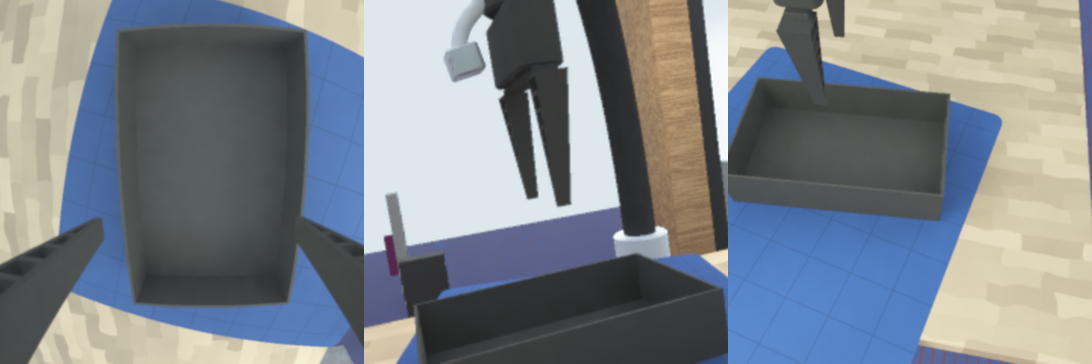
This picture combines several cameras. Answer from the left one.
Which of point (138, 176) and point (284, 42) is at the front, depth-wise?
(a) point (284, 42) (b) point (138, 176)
a
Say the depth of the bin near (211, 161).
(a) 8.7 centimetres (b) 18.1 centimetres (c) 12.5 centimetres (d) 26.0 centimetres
d
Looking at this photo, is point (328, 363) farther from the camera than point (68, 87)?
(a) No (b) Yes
b
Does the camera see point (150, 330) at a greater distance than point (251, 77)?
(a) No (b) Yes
b
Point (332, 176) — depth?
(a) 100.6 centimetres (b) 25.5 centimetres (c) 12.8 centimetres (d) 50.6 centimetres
b
